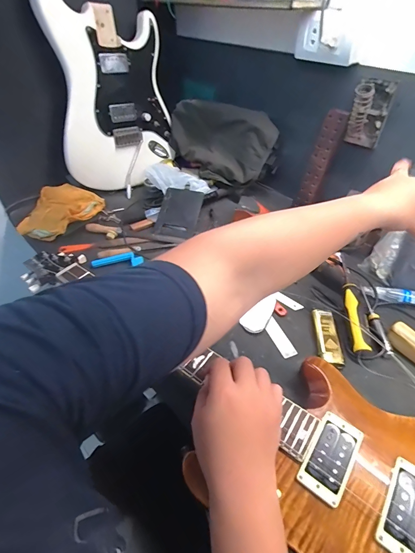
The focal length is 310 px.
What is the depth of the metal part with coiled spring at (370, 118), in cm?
59.2
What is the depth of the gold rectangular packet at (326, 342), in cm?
52.3
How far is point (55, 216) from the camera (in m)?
0.735
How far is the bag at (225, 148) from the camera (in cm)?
82.7
